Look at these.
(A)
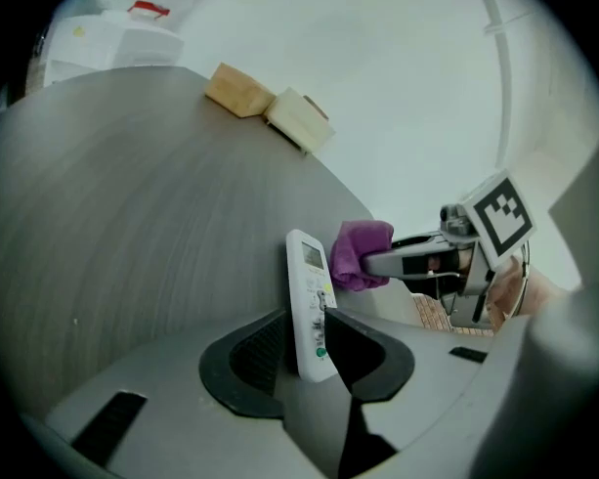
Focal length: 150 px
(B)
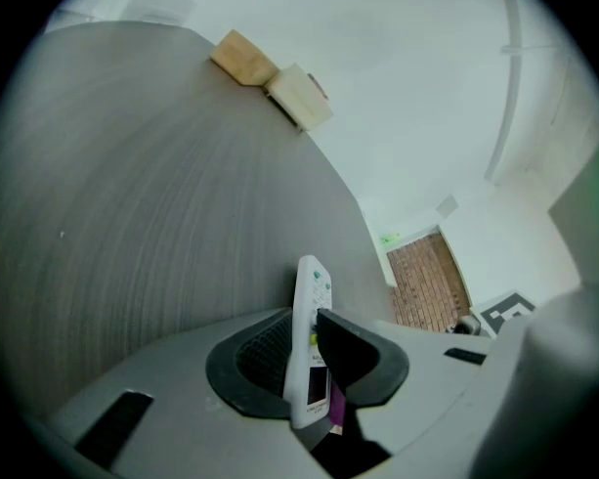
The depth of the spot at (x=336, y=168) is 29.6 in.
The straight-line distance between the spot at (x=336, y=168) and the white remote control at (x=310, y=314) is 31.9 in.
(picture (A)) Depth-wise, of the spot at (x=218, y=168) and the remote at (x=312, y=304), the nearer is the remote at (x=312, y=304).
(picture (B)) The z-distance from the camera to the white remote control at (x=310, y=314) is 4.1 in.
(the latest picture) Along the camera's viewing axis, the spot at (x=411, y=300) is 50.2 in out.
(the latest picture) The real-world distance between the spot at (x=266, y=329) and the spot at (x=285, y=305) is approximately 1.6 in.
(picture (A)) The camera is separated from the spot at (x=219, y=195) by 4.9 in.
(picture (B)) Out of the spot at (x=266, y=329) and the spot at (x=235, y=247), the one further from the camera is the spot at (x=235, y=247).
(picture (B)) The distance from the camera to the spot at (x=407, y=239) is 57.4 in.
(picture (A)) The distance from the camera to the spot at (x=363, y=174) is 28.2 in.
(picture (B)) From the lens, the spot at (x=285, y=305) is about 4.4 in away.
